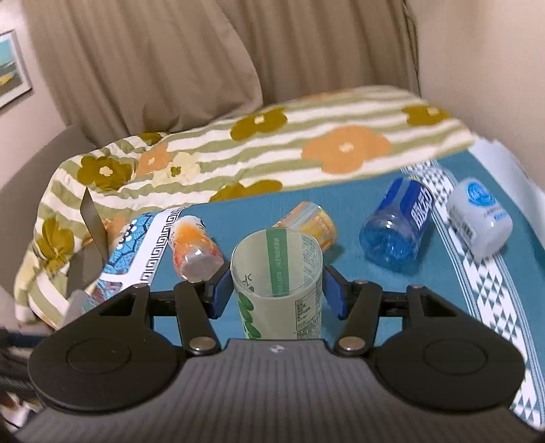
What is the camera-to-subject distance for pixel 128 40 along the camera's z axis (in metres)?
1.049

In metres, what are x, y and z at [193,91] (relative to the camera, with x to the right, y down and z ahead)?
(-0.474, -0.671, 1.289)

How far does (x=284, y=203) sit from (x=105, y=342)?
0.345m

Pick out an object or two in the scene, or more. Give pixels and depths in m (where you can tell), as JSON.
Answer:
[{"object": "blue cup", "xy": [399, 225], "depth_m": 0.219}, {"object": "green-and-white label", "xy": [277, 283]}, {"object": "white bottle", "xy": [480, 218], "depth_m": 0.198}]

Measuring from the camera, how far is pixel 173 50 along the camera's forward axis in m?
1.111

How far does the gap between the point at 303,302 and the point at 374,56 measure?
1496 millimetres

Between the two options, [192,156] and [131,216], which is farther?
[192,156]

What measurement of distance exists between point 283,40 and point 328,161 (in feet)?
2.801

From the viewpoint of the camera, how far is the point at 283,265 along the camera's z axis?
0.474 feet

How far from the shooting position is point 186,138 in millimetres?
1170

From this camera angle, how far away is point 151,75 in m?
1.238

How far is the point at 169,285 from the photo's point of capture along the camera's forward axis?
31.7 centimetres

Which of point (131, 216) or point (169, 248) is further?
point (131, 216)

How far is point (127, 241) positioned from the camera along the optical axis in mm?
421

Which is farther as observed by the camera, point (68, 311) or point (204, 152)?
point (204, 152)

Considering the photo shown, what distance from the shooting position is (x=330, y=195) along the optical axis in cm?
36.9

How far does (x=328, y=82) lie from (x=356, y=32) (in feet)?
1.159

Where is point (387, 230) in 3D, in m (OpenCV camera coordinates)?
(0.105, 0.020, 0.223)
